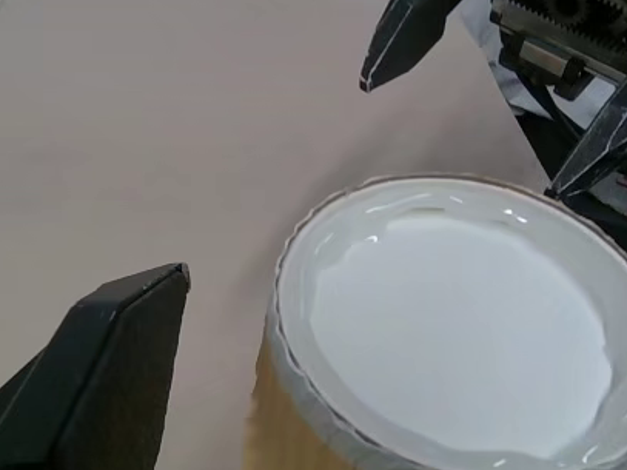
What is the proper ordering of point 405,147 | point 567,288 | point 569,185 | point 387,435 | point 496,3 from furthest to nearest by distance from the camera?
point 405,147
point 496,3
point 569,185
point 567,288
point 387,435

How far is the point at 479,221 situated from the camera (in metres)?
0.10

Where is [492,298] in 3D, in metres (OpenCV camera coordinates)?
(0.025, 0.009, 0.085)

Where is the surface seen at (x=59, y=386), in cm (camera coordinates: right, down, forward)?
(-2.6, 1.6, 6.4)

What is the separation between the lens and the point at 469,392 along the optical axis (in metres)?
0.07

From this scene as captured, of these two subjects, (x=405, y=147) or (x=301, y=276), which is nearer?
(x=301, y=276)

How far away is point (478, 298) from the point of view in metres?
0.09

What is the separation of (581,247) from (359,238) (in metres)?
0.03

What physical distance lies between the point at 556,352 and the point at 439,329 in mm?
16

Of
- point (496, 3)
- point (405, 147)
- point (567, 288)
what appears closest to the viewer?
point (567, 288)

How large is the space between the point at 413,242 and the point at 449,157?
0.30 metres

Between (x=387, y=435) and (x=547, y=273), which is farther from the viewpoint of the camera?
(x=547, y=273)

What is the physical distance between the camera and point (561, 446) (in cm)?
6.8

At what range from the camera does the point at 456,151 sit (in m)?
0.39

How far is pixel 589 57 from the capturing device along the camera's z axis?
0.21 metres

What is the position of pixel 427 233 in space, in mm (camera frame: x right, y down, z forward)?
(18, 0, 93)

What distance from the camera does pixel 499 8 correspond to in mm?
225

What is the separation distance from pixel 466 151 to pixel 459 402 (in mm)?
339

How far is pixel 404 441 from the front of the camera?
66mm

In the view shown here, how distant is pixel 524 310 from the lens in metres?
0.08

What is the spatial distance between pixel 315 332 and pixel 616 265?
0.147 feet

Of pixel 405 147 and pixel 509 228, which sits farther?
pixel 405 147

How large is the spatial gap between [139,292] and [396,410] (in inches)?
1.45
